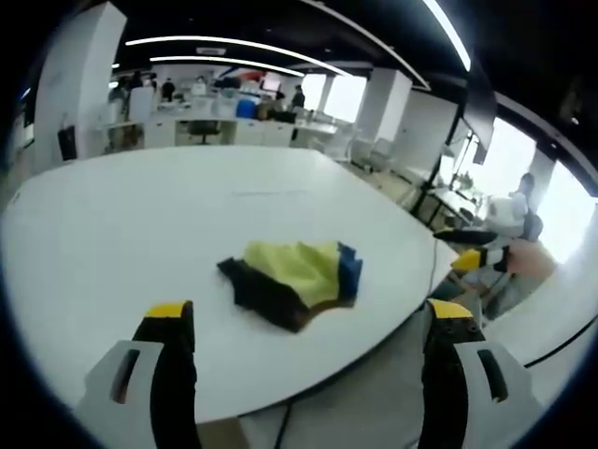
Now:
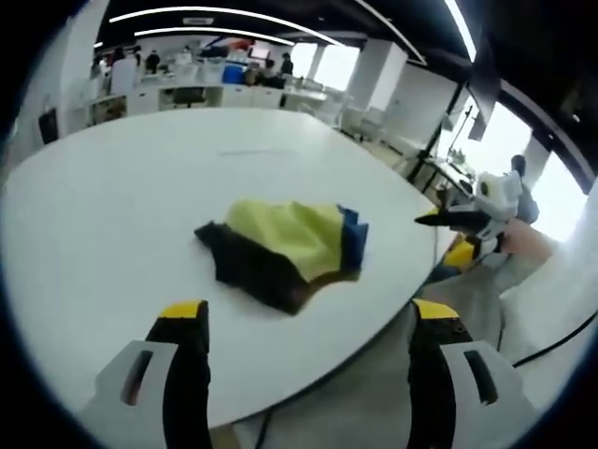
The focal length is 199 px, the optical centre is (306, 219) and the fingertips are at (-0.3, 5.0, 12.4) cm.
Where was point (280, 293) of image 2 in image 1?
[285, 316]
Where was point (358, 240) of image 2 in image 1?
[353, 274]
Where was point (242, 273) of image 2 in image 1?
[256, 299]
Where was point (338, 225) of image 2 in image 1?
[335, 263]
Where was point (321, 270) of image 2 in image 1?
[321, 298]
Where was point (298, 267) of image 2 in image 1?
[301, 296]
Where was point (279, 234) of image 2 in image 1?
[286, 269]
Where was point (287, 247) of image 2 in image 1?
[292, 279]
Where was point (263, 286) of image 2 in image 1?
[272, 310]
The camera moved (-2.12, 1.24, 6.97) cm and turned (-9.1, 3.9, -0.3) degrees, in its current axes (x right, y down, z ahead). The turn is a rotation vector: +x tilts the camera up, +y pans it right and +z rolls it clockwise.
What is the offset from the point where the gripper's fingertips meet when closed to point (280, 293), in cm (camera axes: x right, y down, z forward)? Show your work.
Same point in image 1: (285, 316)
Lens distortion: too large to triangulate
Depth by eye ≈ 24.8 cm
Right of the camera ≈ -3.5 cm
Down from the camera ≈ 9.8 cm
Offset = (right, down, depth) - fingertips = (-3.5, 9.8, 24.8) - (-0.3, 5.0, 12.4) = (-3.2, 4.8, 12.4) cm
Would closing now pinch that exact spot? no
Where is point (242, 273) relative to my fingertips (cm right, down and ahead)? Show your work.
Same point in image 1: (256, 299)
Lens distortion: small
With the camera's turn undone = (256, 299) rotated by (9.1, -3.9, 0.3) degrees = (244, 265)
Disparity in y = 265 - 273 = -8 px, too small to triangulate
Depth by eye ≈ 24.9 cm
Right of the camera ≈ -8.6 cm
Down from the camera ≈ 7.3 cm
Offset = (right, down, depth) - fingertips = (-8.6, 7.3, 24.9) - (-0.3, 5.0, 12.4) = (-8.3, 2.3, 12.5) cm
Would closing now pinch that exact spot? no
